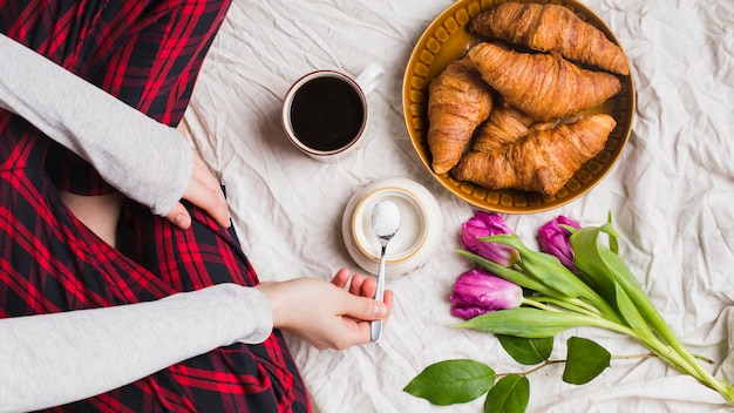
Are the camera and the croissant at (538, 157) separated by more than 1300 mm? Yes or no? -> No.
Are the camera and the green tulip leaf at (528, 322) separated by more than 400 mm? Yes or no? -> Yes.
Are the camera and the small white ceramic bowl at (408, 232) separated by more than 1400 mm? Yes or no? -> No.
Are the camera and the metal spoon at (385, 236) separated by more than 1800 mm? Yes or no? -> No.
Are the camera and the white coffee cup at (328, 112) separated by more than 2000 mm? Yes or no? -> No.
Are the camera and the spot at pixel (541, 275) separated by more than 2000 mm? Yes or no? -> No.
